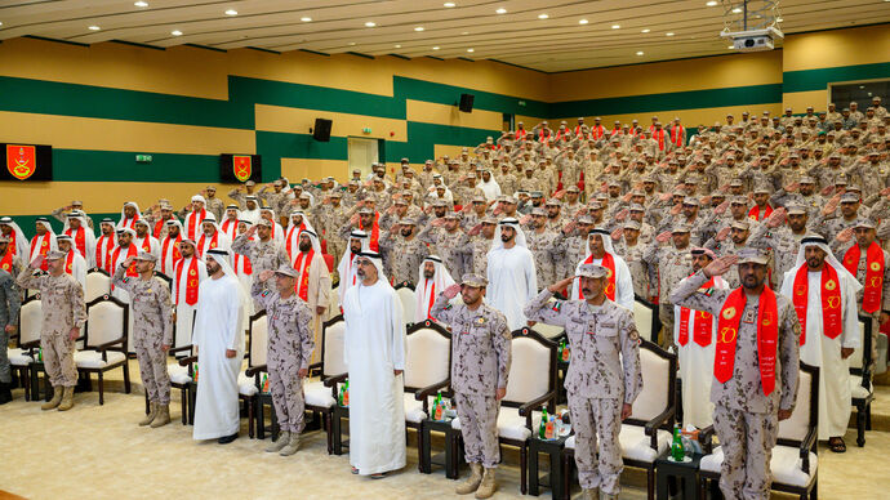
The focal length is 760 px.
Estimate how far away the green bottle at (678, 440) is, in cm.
466.8
